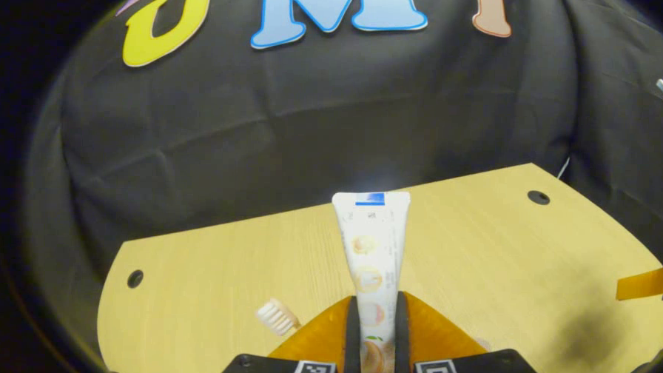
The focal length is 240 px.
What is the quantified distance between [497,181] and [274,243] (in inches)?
19.61

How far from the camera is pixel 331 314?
0.109 m

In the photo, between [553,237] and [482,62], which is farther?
[482,62]

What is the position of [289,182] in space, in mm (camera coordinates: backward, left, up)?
(-587, 107, 12)

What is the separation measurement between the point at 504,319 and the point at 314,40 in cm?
67.9

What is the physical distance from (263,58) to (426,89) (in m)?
0.408

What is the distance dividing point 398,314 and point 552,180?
1.994 feet

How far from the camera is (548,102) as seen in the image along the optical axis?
0.499 metres

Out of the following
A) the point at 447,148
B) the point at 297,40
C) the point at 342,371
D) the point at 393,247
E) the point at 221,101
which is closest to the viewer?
the point at 342,371

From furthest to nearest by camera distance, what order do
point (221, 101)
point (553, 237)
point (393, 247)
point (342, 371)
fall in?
point (221, 101), point (553, 237), point (393, 247), point (342, 371)

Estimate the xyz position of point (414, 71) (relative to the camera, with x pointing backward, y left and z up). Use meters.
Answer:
(-0.484, -0.188, 0.325)

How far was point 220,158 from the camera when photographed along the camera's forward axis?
1.784 feet

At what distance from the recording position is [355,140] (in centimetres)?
55.6

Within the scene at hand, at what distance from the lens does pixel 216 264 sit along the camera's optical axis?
14.21 inches

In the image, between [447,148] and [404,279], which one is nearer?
[404,279]

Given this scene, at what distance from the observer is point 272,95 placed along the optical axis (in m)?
0.498

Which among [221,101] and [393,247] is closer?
[393,247]

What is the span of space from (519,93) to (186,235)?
100.7 cm

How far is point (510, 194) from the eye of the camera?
1.284 ft

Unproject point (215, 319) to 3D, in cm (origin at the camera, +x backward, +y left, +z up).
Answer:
(-25.7, 18.1, -20.9)

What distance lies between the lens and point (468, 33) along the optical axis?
0.420m

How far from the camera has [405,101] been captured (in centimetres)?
51.8

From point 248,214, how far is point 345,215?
1.830 feet
